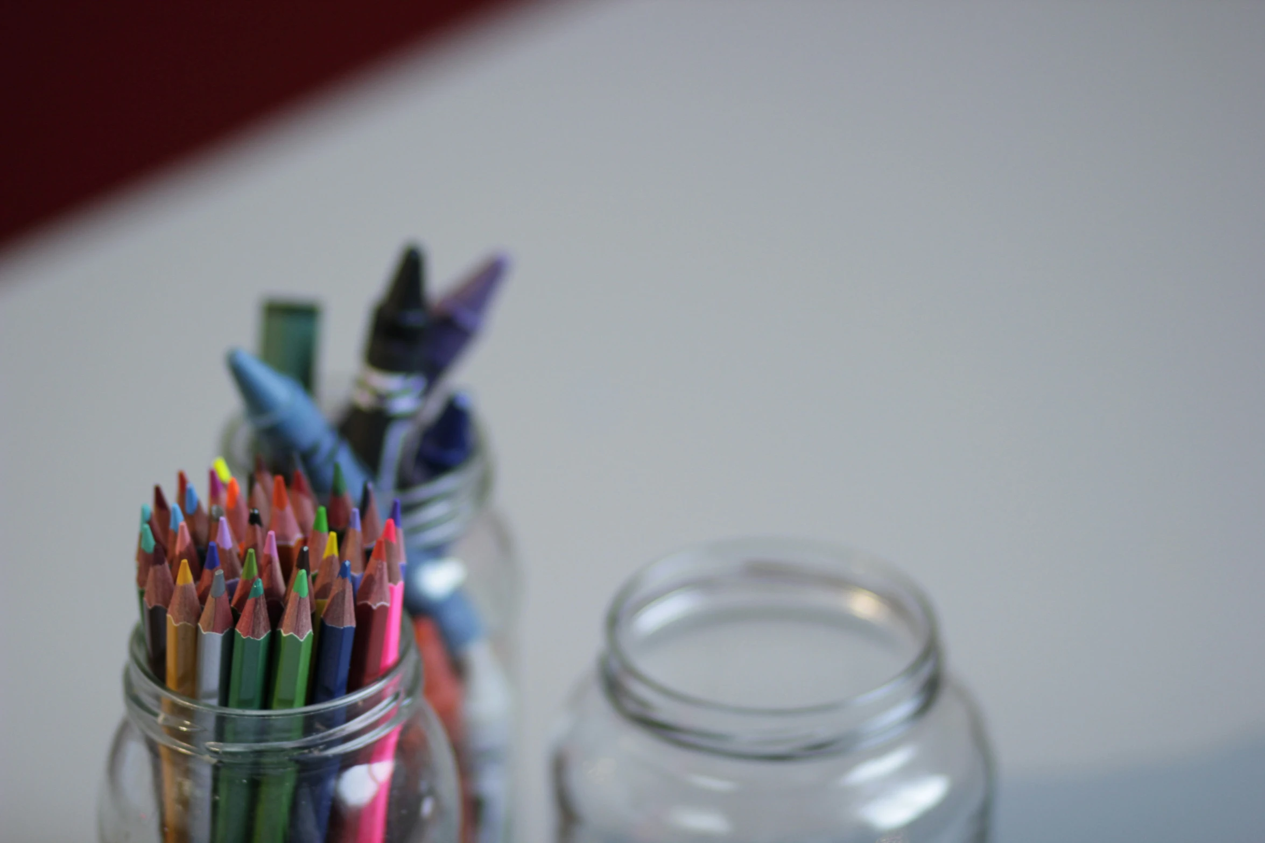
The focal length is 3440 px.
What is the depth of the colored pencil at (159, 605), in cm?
72.6
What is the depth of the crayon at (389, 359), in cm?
81.4
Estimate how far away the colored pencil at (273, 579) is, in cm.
72.2
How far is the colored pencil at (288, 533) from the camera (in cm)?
73.7
